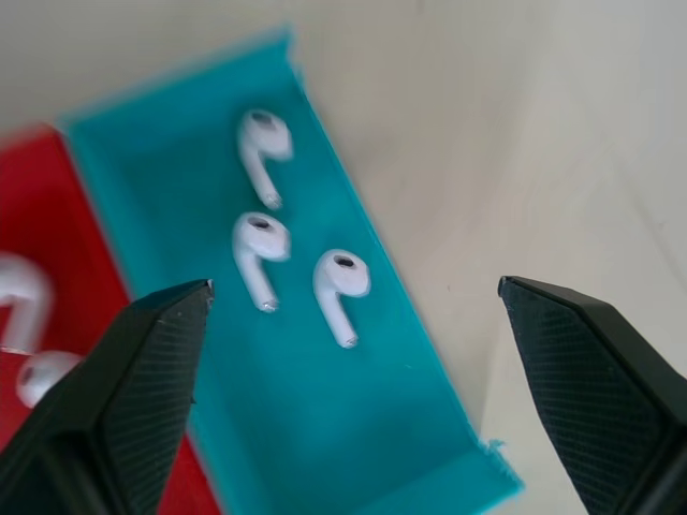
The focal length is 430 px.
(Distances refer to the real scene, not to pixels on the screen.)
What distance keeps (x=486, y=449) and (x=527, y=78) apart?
0.536ft

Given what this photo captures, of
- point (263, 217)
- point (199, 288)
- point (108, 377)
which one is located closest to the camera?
point (108, 377)

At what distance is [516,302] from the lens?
0.316 feet

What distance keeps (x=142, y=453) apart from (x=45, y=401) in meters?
0.02

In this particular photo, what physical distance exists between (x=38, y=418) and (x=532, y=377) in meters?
0.09

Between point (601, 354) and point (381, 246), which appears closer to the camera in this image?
point (601, 354)

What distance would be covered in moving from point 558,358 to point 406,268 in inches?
4.04

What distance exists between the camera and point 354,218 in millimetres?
177

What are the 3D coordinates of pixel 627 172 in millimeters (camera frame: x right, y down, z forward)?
(131, -38, 191)

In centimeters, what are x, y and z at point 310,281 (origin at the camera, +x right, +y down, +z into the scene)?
(-1.1, 1.1, 17.3)

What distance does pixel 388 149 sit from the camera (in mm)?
186

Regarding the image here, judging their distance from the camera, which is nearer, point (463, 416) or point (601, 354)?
point (601, 354)

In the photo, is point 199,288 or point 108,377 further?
point 199,288

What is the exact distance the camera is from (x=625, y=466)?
6.2cm

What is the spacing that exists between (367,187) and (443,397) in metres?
0.09

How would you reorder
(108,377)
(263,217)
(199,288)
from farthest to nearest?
(263,217) > (199,288) > (108,377)

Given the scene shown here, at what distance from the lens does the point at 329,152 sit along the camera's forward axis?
179mm

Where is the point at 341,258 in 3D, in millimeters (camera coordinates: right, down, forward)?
(2, 1, 165)

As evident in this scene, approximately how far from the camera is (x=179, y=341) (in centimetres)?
8.1

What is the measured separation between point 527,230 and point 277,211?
0.11 meters

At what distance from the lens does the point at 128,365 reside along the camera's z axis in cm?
6.2

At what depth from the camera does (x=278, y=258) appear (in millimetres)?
167

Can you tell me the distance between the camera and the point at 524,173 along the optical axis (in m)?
0.19
